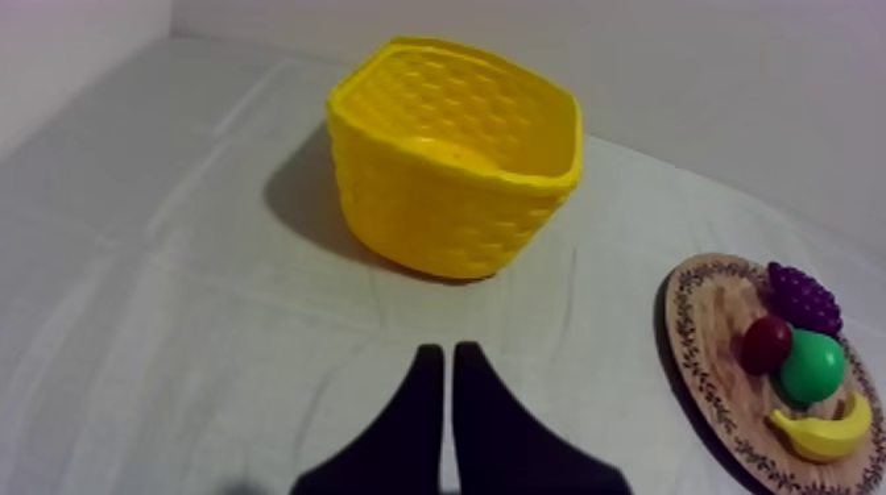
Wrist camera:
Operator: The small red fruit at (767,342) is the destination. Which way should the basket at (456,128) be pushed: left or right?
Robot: right
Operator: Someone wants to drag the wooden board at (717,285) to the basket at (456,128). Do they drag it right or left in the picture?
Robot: left
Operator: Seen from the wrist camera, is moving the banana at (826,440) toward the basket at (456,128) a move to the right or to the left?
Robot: left
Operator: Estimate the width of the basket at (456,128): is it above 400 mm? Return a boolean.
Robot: false
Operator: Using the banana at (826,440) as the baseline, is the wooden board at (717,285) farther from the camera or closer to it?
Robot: farther
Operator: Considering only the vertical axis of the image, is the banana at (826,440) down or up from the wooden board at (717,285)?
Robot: down
